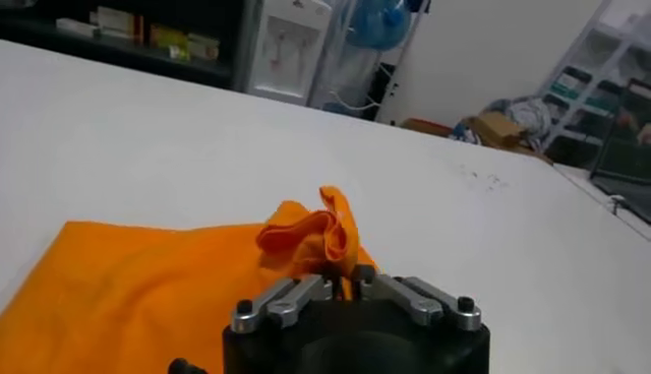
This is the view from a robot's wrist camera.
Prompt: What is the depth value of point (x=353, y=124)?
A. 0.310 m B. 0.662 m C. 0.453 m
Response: B. 0.662 m

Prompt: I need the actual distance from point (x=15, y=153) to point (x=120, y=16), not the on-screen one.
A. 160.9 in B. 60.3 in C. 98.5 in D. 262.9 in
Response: B. 60.3 in

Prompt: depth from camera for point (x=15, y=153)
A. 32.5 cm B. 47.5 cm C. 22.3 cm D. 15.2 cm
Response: A. 32.5 cm

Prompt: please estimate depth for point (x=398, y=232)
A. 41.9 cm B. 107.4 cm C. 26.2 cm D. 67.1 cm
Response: A. 41.9 cm

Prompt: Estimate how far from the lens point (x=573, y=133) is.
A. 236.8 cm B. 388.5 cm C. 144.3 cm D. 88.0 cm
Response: A. 236.8 cm

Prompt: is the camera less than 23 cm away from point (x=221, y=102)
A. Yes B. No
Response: B. No

